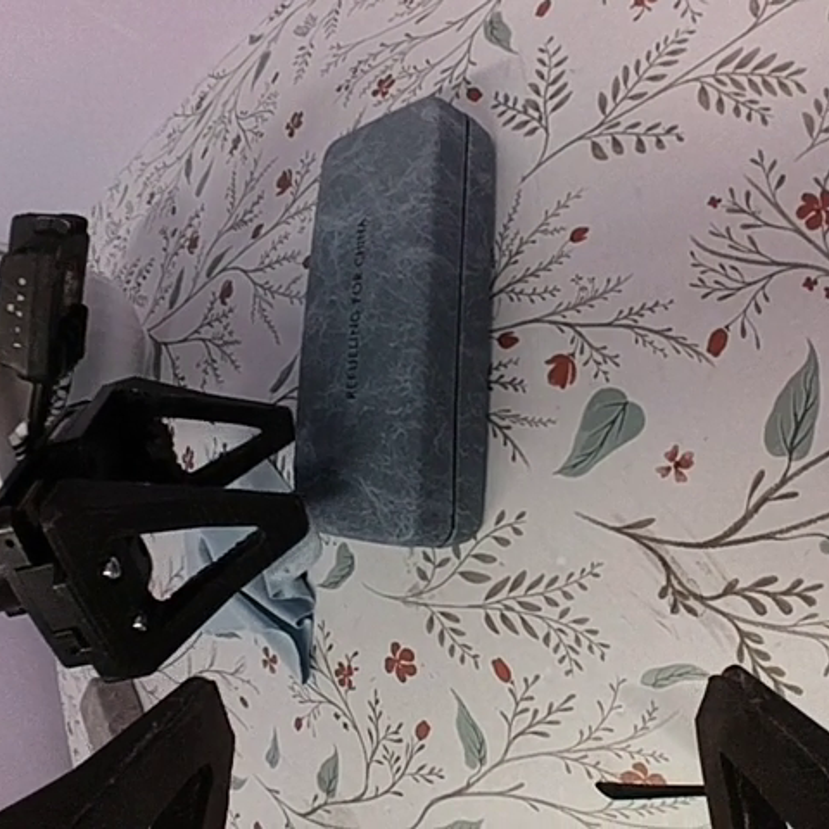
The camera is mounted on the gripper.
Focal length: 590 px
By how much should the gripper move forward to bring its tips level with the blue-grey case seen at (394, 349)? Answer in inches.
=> ~5 inches
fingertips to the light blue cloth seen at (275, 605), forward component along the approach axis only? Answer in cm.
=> ~13 centimetres
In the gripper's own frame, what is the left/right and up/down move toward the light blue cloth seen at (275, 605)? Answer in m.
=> 0.09 metres left, 0.10 metres down
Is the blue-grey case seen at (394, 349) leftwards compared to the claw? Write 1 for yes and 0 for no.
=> 1
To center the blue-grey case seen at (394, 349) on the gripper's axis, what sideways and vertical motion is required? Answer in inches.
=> 1 inch left, 1 inch up
